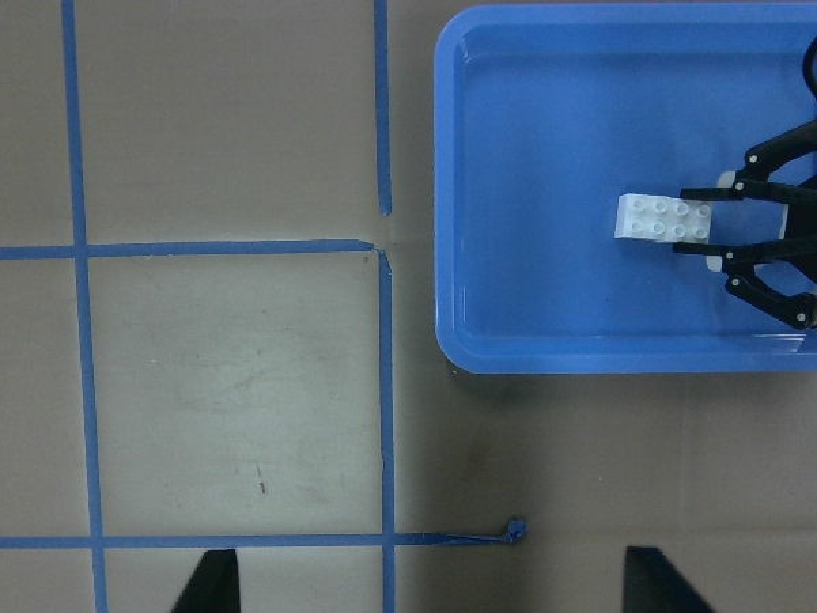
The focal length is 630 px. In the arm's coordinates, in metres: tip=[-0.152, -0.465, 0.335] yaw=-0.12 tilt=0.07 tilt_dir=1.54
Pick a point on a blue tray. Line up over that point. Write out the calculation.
Blue tray: pixel (570, 108)
Where the gripper would land: (407, 379)
Offset right in the image ≈ 0.129 m
Offset up in the image ≈ 0.208 m
Image right, in the arm's axes = (cos(yaw), sin(yaw)) = (cos(-0.12), sin(-0.12)) = (0.993, -0.120)
Image up, in the arm's axes = (-sin(yaw), cos(yaw)) = (0.120, 0.993)
Move = offset right × image right + offset up × image up = 0.129 × (0.993, -0.120) + 0.208 × (0.120, 0.993) = (0.153, 0.191) m
New position = tip + move = (-0.152, -0.465) + (0.153, 0.191) = (0.001, -0.274) m
Length of the move = √(0.153² + 0.191²) = 0.245 m
Lined up already (within 0.02 m)? 0.245 ≥ 0.02, so no
